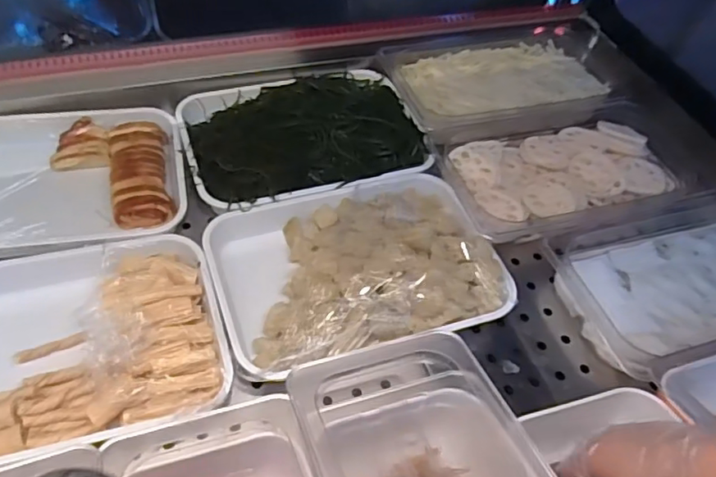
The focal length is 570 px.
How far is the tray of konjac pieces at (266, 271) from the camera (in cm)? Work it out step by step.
Opposite edges: (224, 324), (494, 250)
Real size ≈ 29.2 cm
Size in pixels = √((494 − 224)² + (324 − 250)²) = 280 px
Depth = focal length × real size / size in pixels = 570 × 29.2 / 280 = 59.4 cm
